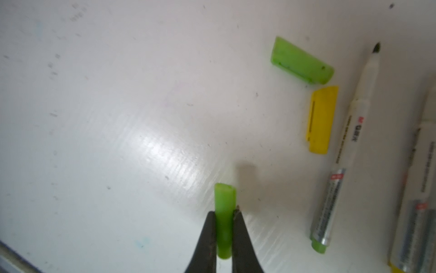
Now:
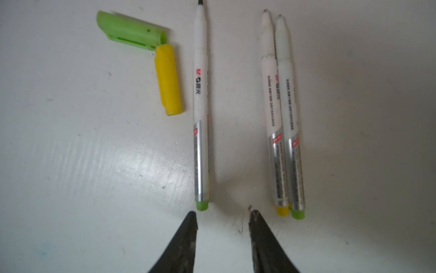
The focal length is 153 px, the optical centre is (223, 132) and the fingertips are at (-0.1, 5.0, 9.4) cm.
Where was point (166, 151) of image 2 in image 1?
[291, 183]
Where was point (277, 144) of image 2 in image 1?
[421, 210]
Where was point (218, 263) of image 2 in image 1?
out of view
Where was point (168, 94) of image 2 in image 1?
[323, 133]
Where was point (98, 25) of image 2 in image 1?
[274, 50]
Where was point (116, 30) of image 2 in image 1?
[289, 59]
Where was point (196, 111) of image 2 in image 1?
[346, 157]
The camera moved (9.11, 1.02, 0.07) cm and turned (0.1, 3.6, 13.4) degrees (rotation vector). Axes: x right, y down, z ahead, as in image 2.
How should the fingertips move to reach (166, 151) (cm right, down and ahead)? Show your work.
Match in image 1: (291, 183)
Lens distortion: small
With the camera's turn undone = (291, 183) rotated by (-0.1, -3.6, -13.4) degrees = (290, 166)
Parallax in x = 290 - 166 = 124 px
Pixels from centre = 290 - 223 = 67 px
Depth = (focal length * move right - pixels from centre * move ahead) / parallax = (153 * 9.11 - 67 * 0.07) / 124 = (1393.83 - 4.69) / 124 = 1389.14 / 124 = 11.2 cm
Right of the camera = (x - centre x) * depth / focal length = (166 - 223) * 11.2 / 153 = -4.2 cm
Down from the camera = (y - centre y) * depth / focal length = (151 - 132) * 11.2 / 153 = 1.4 cm
Offset = (right, down, depth) - fingertips = (-4.2, 1.4, 11.2) - (-0.1, 5.0, 9.4) = (-4.1, -3.6, 1.8) cm
Would closing now pinch that exact spot? no
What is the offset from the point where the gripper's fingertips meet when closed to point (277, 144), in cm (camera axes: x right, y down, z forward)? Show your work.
Match in image 1: (421, 210)
Lens distortion: small
With the camera's turn undone = (421, 210) rotated by (-0.1, -3.6, -13.4) degrees = (409, 161)
Parallax in x = 409 - 277 = 132 px
Pixels from centre = 409 - 223 = 186 px
Depth = (focal length * move right - pixels from centre * move ahead) / parallax = (153 * 9.11 - 186 * 0.07) / 132 = (1393.83 - 13.02) / 132 = 1380.81 / 132 = 10.5 cm
Right of the camera = (x - centre x) * depth / focal length = (277 - 223) * 10.5 / 153 = 3.7 cm
Down from the camera = (y - centre y) * depth / focal length = (144 - 132) * 10.5 / 153 = 0.8 cm
Offset = (right, down, depth) - fingertips = (3.7, 0.8, 10.5) - (-0.1, 5.0, 9.4) = (3.8, -4.2, 1.1) cm
Would closing now pinch that exact spot? no
